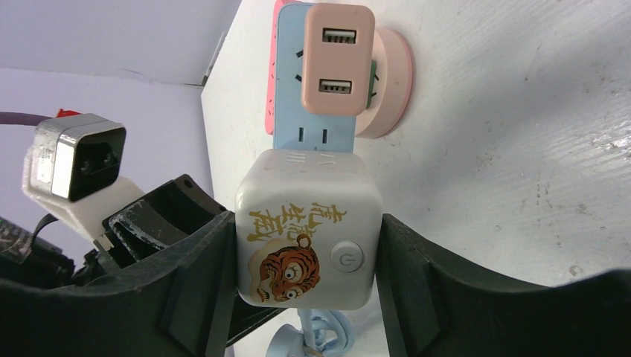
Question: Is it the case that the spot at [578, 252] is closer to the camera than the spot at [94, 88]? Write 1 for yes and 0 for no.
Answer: 1

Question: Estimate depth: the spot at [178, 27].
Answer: In this image, the depth of the spot at [178, 27] is roughly 27.6 inches.

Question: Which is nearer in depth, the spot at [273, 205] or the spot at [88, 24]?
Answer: Between the spot at [273, 205] and the spot at [88, 24], the lens is nearest to the spot at [273, 205].

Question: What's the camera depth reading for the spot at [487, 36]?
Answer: The camera sees the spot at [487, 36] at a depth of 8.5 inches.

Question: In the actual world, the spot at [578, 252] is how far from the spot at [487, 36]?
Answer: The spot at [487, 36] lies at a distance from the spot at [578, 252] of about 5.7 inches.

